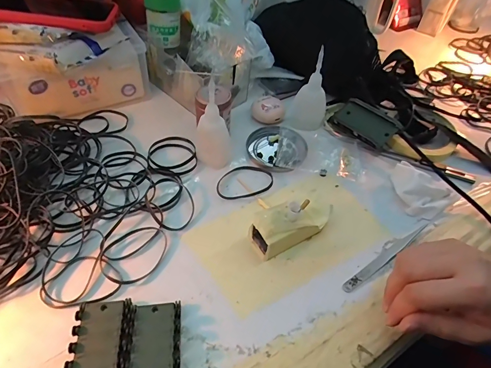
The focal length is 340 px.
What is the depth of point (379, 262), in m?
0.35
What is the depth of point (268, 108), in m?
0.47
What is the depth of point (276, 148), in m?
0.44
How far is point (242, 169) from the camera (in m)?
0.40
